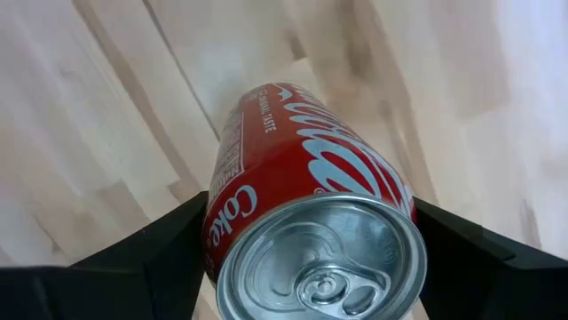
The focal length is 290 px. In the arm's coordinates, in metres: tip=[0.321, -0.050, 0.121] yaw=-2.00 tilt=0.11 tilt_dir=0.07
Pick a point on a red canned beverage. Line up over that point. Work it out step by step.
Red canned beverage: at (314, 244)
Spot straight below the gripper: (309, 206)
Offset right in the picture ~ 0.000 m
Offset up in the picture ~ 0.004 m
Picture right, in the arm's axes = (cos(yaw), sin(yaw)) = (cos(-2.00), sin(-2.00)) = (-0.416, -0.909)
Picture up, in the arm's axes = (-sin(yaw), cos(yaw)) = (0.909, -0.416)
Move = offset right * picture right + offset up * picture up = 0.000 * (-0.416, -0.909) + 0.004 * (0.909, -0.416) = (0.004, -0.002) m
Target = tip + move = (0.321, -0.050) + (0.004, -0.002) = (0.325, -0.052) m
Length of the move = sqrt(0.004**2 + (-0.002)**2) = 0.004 m
Lined up before the move (within 0.02 m)? 0.004 < 0.02, so yes
